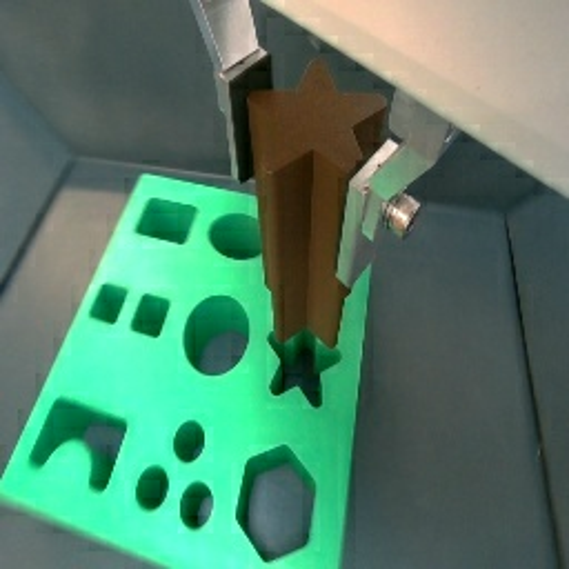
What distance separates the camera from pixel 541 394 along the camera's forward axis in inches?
11.03

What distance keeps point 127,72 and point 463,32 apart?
0.373 metres

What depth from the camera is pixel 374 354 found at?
1.018 ft

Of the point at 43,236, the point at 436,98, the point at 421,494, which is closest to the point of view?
the point at 436,98

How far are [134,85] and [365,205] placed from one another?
345 mm

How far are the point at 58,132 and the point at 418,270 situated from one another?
43.3 centimetres

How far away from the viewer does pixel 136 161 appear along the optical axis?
422mm

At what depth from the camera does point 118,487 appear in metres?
0.228

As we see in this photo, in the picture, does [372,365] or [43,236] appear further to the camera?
[43,236]

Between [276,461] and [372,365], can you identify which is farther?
[372,365]

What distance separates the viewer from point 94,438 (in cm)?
28.1

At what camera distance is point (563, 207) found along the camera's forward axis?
11.64 inches

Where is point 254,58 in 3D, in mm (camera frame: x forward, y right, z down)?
(129, -9, -63)

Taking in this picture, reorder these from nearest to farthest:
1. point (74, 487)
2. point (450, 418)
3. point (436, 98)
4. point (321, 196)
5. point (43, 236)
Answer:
1. point (436, 98)
2. point (321, 196)
3. point (74, 487)
4. point (450, 418)
5. point (43, 236)

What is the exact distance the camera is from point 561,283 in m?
0.285

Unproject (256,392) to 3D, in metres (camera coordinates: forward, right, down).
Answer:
(0.250, -0.015, 0.059)

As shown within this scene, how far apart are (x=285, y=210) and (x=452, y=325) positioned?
0.256 meters

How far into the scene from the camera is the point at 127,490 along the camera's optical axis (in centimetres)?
22.7

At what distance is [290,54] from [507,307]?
270mm

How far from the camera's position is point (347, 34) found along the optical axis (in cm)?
8.0

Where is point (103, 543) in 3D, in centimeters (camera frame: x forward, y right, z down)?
(25.7, -13.1, 14.6)

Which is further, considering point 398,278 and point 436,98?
point 398,278

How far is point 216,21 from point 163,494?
0.787 feet
